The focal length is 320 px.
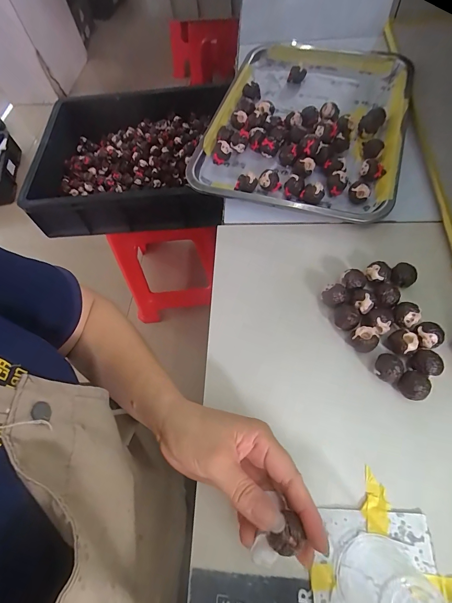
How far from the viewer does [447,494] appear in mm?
260

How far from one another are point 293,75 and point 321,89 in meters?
0.059

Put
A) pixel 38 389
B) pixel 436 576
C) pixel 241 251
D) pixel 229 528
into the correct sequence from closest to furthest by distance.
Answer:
pixel 38 389 → pixel 436 576 → pixel 229 528 → pixel 241 251

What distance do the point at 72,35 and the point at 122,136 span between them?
74.40 inches

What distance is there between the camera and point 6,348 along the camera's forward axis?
0.202m

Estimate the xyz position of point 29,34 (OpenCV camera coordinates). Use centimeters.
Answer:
(-107.9, -146.3, 173.9)

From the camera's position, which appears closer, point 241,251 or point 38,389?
point 38,389

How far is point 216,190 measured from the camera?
0.398 meters

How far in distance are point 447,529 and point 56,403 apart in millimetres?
310

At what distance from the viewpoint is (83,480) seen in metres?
0.214

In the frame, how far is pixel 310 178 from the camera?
415mm

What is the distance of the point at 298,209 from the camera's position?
0.378 metres

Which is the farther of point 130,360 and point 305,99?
point 305,99

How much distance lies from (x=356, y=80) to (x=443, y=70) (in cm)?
13.3

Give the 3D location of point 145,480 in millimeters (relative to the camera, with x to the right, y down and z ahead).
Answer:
(-72, 161, 285)

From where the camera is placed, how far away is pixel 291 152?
412 millimetres

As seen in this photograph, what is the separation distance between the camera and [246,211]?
1.319 ft

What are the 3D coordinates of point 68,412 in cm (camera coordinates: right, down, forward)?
(-11.0, 7.7, 22.1)

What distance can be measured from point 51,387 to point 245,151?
1.307 feet

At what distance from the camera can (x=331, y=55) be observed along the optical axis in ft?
1.778

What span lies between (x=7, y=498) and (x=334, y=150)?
48.5 centimetres

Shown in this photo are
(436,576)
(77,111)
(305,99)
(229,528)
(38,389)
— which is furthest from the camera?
(77,111)

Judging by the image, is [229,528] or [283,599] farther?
[229,528]
